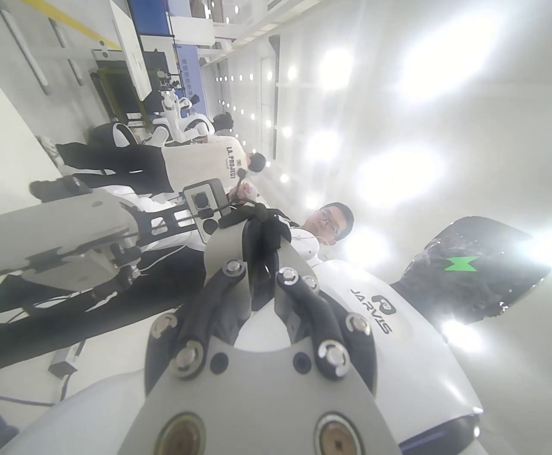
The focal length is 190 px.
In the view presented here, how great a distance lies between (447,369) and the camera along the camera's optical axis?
0.821 ft

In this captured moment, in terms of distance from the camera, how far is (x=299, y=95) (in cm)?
467.5

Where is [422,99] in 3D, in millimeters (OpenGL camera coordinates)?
(2378, 1909, -2903)

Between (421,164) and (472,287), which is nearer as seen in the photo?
(472,287)

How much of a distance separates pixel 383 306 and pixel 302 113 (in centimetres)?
534.8

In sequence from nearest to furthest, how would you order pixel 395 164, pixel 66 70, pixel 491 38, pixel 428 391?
pixel 428 391
pixel 66 70
pixel 491 38
pixel 395 164

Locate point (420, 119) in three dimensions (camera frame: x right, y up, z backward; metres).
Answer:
(2.403, 1.646, -2.983)

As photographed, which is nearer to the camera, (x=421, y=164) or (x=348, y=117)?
(x=421, y=164)

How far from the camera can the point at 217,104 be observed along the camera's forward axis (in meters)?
6.38

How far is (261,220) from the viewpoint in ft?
0.40

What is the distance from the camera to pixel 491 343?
2386 mm

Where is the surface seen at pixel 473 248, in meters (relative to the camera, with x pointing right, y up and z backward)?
(0.398, -0.043, -0.367)

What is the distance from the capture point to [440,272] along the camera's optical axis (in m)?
0.37

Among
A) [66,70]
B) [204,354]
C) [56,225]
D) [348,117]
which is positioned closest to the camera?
[204,354]

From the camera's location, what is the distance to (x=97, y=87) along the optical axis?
7.612 feet

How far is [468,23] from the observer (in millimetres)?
2392

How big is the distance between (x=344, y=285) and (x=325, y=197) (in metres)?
4.68

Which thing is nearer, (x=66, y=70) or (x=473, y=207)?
(x=66, y=70)

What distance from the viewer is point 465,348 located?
2434mm

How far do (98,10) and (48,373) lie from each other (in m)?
4.37

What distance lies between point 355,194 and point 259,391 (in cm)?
451.7

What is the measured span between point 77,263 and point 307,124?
5351 mm

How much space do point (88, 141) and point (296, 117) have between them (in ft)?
14.40
